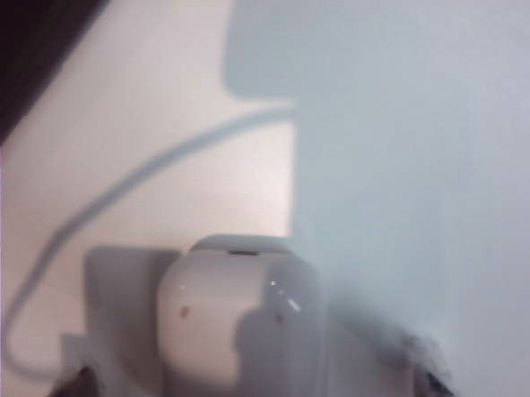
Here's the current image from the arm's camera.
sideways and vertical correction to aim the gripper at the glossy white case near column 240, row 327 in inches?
0.1 inches to the left, then 0.3 inches up
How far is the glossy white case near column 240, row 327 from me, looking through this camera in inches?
3.8 inches
